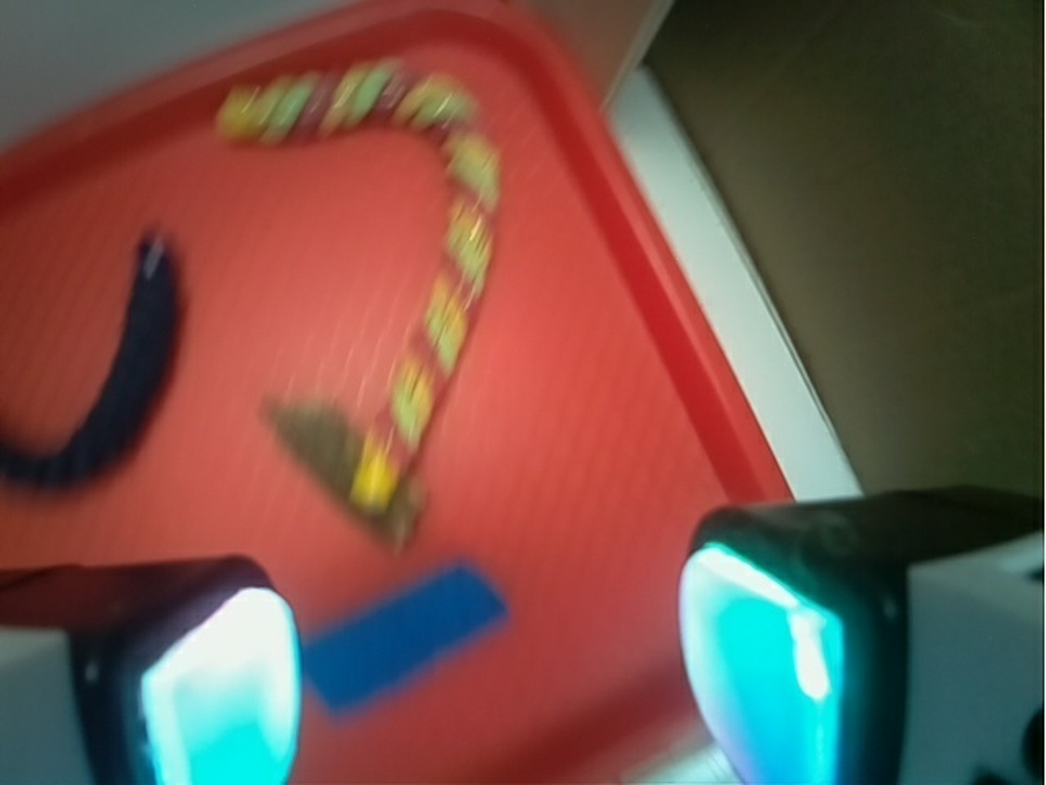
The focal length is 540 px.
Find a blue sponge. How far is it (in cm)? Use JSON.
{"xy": [401, 640], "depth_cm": 19.6}
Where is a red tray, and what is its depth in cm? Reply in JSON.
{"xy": [556, 493], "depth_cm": 21.1}
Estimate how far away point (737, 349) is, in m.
0.236
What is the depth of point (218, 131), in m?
0.211
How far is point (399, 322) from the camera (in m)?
0.211
